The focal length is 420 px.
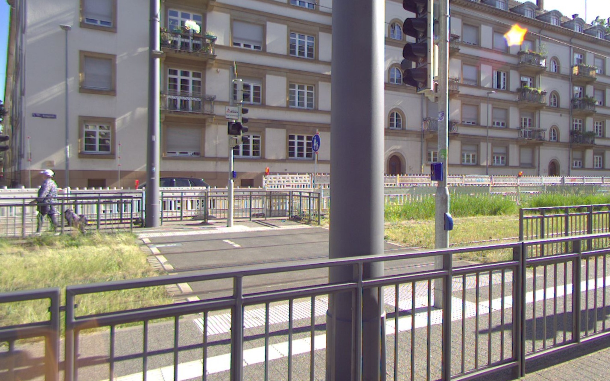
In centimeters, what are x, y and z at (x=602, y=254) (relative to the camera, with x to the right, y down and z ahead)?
(554, 115, 746)

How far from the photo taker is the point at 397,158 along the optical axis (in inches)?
1211

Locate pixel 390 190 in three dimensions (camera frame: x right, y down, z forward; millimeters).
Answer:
(3447, 3, 16645)

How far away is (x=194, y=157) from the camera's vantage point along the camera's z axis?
957 inches

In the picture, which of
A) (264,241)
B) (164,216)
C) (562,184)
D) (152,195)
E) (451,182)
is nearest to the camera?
(264,241)

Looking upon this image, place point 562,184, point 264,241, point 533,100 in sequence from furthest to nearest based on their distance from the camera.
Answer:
1. point 533,100
2. point 562,184
3. point 264,241

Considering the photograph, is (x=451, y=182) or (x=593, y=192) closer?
(x=451, y=182)

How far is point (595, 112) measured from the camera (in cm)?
4115

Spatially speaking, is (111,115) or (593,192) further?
(111,115)

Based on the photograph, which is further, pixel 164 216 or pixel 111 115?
pixel 111 115

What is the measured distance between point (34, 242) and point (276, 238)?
16.1 ft

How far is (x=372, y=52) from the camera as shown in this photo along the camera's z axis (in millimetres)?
2479

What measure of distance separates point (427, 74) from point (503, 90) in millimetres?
34982

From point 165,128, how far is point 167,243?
639 inches

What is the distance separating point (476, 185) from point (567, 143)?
27.6m

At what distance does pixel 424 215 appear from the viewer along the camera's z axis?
1465cm

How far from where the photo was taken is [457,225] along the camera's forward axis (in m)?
11.1

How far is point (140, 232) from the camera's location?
10.6 m

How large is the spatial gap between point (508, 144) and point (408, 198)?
2352 cm

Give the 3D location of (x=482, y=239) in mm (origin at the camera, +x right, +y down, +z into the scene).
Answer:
(4040, 1082, 9325)

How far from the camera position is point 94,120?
73.3ft

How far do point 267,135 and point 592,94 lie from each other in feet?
119

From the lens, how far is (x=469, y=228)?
1082cm
